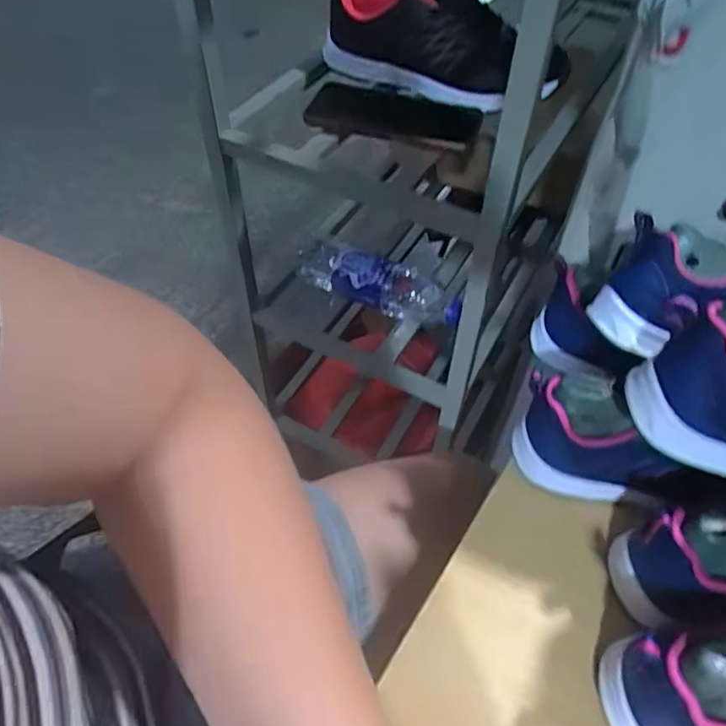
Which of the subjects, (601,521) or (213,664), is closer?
(213,664)

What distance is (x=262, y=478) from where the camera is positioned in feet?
0.849

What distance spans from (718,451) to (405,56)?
1.605 feet

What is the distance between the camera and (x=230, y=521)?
247 mm

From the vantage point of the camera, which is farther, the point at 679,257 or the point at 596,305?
the point at 596,305

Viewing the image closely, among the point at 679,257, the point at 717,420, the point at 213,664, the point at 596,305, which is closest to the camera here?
the point at 213,664

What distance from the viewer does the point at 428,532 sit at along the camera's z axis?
19.32 inches

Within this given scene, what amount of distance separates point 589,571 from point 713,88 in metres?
0.328

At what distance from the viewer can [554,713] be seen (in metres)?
0.345

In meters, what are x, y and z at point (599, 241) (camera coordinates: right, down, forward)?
(0.196, -0.100, 0.493)

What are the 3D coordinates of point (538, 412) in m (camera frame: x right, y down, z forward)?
(0.120, 0.034, 0.411)

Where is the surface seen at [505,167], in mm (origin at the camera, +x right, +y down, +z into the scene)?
(104, -143, 438)

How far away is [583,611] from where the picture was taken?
38.0 cm

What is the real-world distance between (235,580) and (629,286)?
301 millimetres

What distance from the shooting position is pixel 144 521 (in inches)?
9.37

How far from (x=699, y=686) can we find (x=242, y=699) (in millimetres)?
216

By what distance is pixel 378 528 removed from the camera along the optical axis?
47.6 cm

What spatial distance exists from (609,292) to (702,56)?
15.8cm

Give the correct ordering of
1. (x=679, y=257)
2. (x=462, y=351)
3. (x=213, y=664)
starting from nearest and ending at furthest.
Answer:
1. (x=213, y=664)
2. (x=679, y=257)
3. (x=462, y=351)

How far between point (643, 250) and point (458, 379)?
28.6 cm

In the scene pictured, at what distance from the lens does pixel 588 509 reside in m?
0.421

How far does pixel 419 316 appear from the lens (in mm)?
732

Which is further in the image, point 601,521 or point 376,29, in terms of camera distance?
point 376,29
